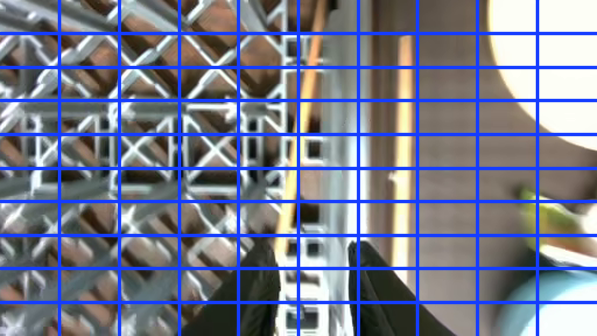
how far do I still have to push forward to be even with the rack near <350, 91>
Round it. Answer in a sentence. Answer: Along the gripper's pointing direction, the rack near <350, 91> lies ahead of the fingertips by 0.09 m.
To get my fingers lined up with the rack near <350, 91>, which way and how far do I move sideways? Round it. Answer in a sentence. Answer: Relative to the jaws, the side-to-side position of the rack near <350, 91> is 0.02 m right.
